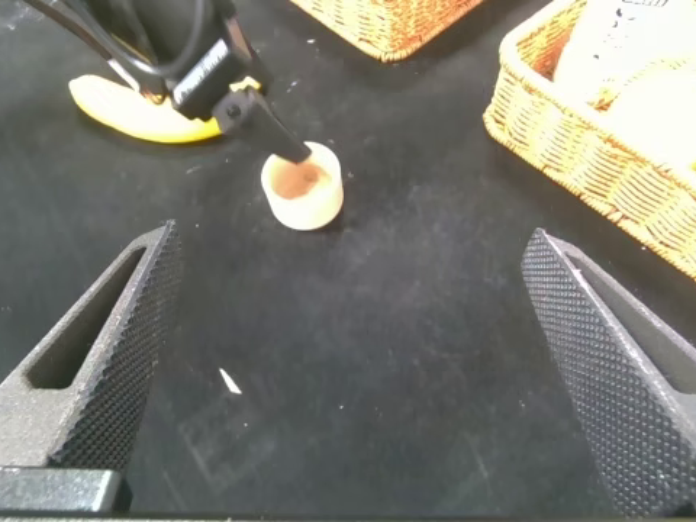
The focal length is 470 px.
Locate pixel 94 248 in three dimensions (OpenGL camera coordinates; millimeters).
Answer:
(-200, 10, -359)

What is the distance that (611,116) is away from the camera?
31.6 centimetres

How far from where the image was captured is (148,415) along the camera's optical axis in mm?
297

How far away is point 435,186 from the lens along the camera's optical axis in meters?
0.358

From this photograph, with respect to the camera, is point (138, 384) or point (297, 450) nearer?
point (138, 384)

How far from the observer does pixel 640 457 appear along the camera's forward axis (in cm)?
8.4

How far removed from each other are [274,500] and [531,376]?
0.169 m

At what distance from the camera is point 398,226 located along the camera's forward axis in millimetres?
345

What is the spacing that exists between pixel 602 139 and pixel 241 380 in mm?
272

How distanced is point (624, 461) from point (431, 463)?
0.657 feet

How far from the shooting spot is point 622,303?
0.331 ft

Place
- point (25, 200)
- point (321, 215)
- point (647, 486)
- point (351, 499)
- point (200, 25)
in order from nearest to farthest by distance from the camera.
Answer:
point (647, 486) → point (200, 25) → point (351, 499) → point (321, 215) → point (25, 200)

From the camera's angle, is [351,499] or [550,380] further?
[550,380]

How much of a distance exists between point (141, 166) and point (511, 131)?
0.986 feet

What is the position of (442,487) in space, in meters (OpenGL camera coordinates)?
(0.053, -0.127, -0.265)

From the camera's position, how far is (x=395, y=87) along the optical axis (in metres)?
0.407

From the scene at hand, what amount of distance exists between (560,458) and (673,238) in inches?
6.08

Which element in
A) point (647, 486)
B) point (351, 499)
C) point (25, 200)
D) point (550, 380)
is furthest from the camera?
point (25, 200)

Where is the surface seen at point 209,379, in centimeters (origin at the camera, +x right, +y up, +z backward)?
(-9.2, -7.8, -30.4)

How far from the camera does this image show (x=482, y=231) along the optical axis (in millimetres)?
338

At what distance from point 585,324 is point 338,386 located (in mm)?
213

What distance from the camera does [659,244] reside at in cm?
31.7

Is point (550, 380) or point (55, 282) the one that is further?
point (55, 282)
